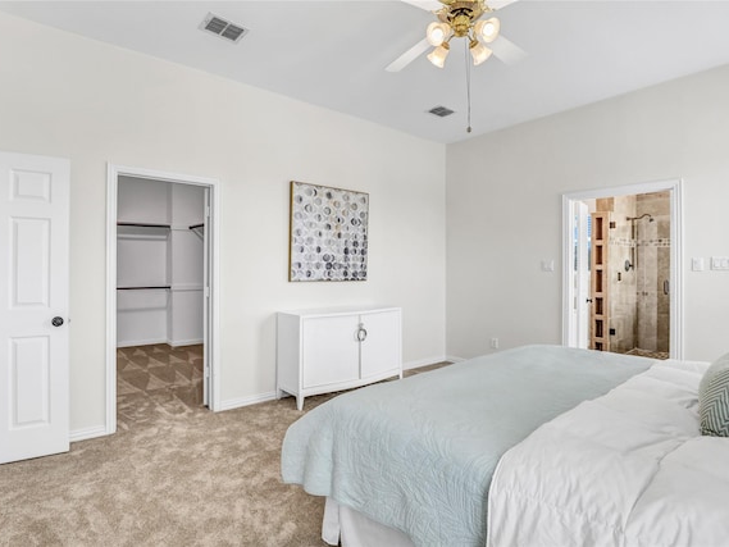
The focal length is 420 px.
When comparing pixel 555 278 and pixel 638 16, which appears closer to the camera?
pixel 638 16

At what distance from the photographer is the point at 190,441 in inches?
112

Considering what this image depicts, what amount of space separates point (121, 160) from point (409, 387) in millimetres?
2727

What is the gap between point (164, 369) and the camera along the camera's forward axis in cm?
486

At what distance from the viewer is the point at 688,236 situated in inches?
141

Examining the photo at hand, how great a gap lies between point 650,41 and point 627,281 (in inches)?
148

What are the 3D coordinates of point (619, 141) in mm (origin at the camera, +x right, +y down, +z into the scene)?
(2376, -1233, 3968)

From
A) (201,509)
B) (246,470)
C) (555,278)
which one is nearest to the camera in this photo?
(201,509)

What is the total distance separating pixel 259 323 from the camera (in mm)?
3772

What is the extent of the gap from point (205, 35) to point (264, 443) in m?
2.89

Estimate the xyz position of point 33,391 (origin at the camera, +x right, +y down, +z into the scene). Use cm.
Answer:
(-213, 76, 260)

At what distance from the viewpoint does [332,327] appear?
12.3 ft

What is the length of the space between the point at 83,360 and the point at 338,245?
243 centimetres

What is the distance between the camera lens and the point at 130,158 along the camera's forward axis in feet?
10.1

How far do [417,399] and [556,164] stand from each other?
3717 mm

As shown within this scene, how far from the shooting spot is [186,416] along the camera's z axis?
3307 millimetres

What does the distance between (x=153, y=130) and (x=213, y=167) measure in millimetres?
521

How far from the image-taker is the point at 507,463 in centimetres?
111

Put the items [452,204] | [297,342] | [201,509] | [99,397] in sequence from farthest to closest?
[452,204] → [297,342] → [99,397] → [201,509]

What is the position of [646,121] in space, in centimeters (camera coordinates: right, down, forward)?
(251, -136, 380)

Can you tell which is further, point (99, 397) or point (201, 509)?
point (99, 397)

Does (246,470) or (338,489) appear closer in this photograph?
(338,489)

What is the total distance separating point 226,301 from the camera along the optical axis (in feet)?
11.7
